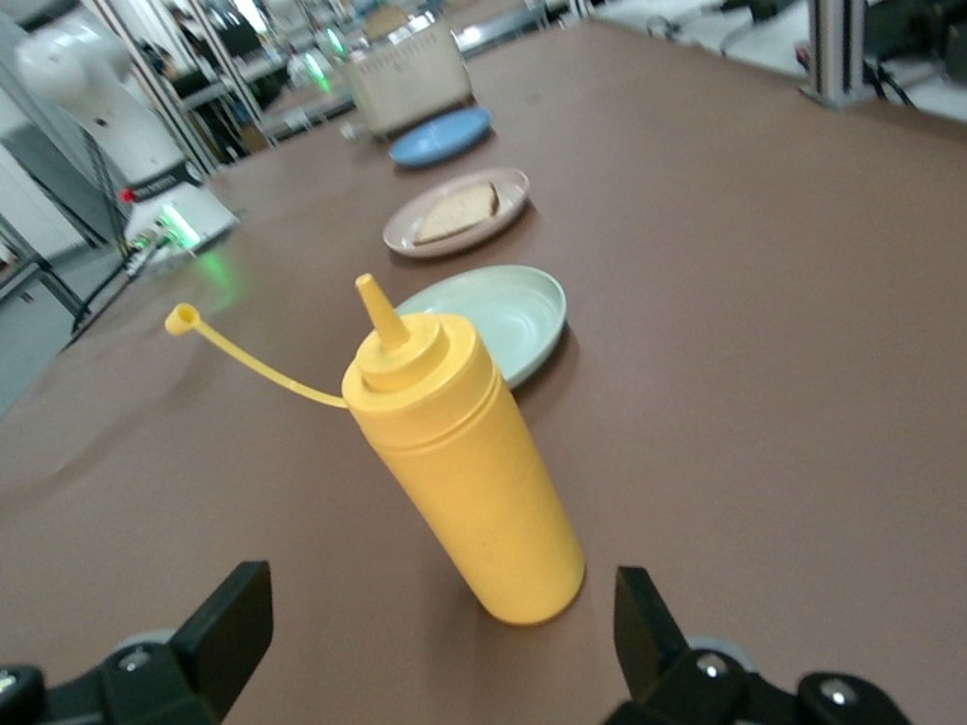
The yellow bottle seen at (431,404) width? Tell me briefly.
The width of the yellow bottle seen at (431,404) is 59 mm.
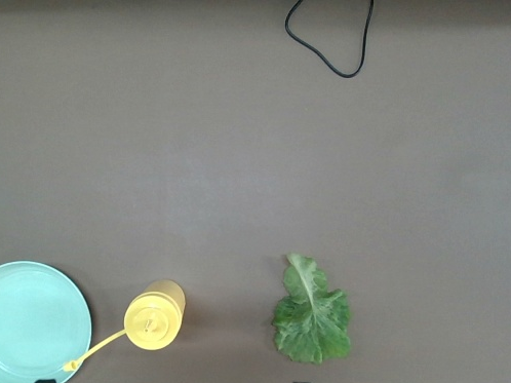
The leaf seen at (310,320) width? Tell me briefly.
The width of the leaf seen at (310,320) is 109 mm.
